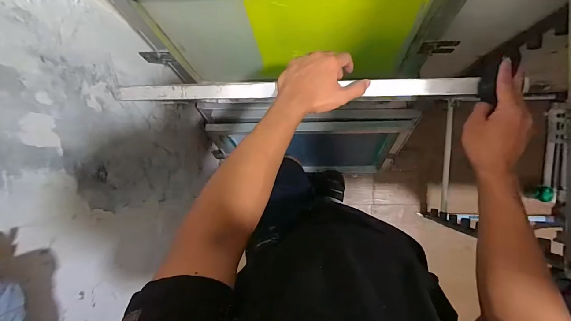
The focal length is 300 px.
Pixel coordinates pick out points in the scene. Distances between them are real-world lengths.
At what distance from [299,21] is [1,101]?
2.003ft

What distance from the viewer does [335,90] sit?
0.450 m

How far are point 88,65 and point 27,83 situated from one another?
0.152m

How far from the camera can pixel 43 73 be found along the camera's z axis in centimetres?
51.7

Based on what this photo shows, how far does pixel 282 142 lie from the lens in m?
0.404

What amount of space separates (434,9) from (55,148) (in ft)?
2.517

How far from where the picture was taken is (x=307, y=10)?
0.723 metres

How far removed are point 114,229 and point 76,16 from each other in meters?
0.451

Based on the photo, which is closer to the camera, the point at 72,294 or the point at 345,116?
the point at 72,294

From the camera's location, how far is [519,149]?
408 mm

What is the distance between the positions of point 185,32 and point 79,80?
0.290 m

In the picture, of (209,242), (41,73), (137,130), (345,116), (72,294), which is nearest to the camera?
(209,242)

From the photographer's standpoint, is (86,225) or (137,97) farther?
(86,225)

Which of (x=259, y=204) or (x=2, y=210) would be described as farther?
(x=2, y=210)

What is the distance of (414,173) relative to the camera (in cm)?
132.7

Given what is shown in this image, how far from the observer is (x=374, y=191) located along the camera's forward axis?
1396 mm

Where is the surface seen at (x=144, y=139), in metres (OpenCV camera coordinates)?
(-0.388, -0.056, 0.826)

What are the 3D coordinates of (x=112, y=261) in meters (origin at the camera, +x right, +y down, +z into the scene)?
(-0.389, 0.227, 0.674)

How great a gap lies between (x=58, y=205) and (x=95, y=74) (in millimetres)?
281

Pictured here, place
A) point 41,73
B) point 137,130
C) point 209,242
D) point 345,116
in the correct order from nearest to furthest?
point 209,242
point 41,73
point 137,130
point 345,116

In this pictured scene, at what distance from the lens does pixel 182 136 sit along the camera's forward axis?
3.510ft

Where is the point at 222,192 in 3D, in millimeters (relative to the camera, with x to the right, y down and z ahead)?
(-70, 36, 330)

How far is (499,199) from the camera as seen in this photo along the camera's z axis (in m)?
0.394
